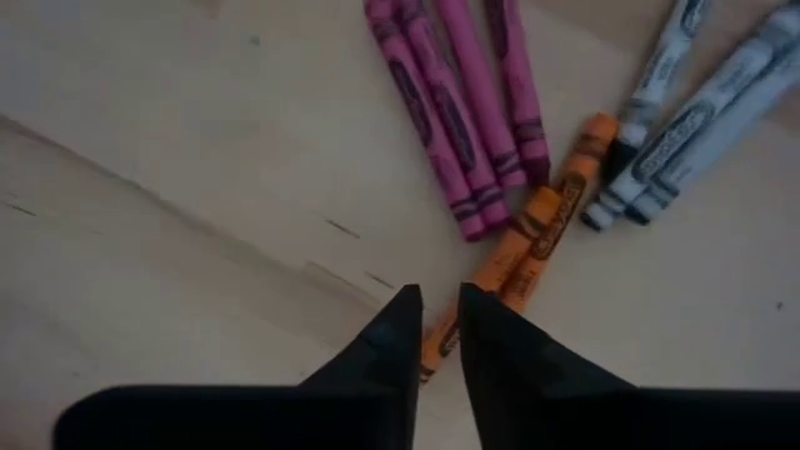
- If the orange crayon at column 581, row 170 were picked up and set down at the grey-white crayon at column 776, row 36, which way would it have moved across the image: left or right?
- right
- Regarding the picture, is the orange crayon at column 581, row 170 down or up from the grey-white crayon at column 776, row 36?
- down
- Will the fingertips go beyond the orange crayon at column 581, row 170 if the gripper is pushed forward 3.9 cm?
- yes
